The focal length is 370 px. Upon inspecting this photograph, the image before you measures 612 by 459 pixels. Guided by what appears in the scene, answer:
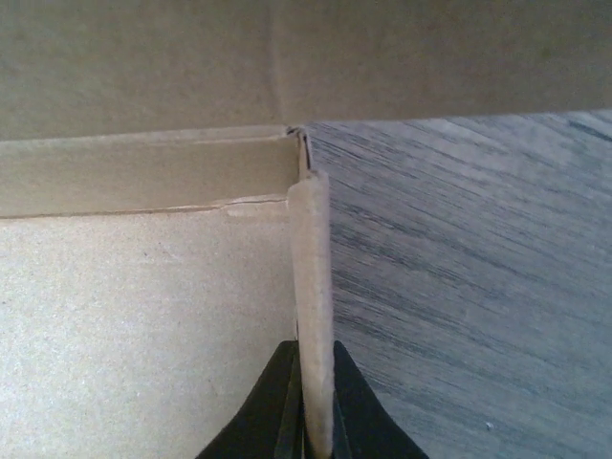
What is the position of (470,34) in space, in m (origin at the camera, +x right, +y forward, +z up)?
(0.049, 0.108, 0.057)

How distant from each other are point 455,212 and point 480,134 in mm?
27

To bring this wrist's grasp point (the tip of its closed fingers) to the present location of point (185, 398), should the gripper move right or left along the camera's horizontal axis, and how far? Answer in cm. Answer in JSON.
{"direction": "left", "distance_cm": 3.4}

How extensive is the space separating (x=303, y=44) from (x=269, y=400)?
94 millimetres

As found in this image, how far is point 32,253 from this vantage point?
0.333 ft

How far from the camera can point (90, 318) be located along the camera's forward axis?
101mm

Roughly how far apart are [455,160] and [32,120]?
5.00 inches

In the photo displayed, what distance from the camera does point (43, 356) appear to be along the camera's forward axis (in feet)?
0.330

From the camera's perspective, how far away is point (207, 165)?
99mm

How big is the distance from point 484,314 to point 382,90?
0.076 m

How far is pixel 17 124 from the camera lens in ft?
0.344

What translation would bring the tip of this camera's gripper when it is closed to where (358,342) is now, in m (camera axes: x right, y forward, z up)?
(0.015, 0.020, -0.001)

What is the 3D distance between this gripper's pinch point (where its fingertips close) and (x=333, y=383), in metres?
0.027

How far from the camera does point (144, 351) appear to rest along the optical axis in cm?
10.1

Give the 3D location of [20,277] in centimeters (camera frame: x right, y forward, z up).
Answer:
(-7.8, 10.2, -1.3)

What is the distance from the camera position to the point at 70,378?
0.101 metres

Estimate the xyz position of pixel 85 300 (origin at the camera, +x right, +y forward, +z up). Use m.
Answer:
(-0.060, 0.101, -0.019)

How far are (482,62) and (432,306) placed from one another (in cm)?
7.5

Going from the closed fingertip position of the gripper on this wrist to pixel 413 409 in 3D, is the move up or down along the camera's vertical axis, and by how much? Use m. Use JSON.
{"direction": "down", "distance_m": 0.021}

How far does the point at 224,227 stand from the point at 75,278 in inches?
1.71

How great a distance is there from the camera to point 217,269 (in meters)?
0.100

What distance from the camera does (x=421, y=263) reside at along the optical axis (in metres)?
0.117
